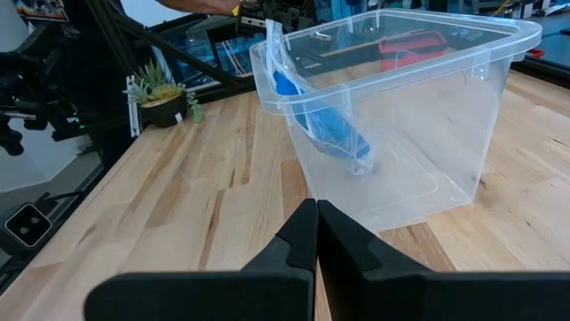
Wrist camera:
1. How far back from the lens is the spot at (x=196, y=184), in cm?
approx. 40.2 cm
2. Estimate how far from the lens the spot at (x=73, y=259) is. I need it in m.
approx. 0.326 m
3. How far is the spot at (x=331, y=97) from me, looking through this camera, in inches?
approx. 6.9 in
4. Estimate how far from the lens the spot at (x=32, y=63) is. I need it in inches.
approx. 24.6 in
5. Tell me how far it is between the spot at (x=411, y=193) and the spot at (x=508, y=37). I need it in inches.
approx. 5.1 in
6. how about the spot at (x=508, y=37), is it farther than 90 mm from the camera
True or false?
true
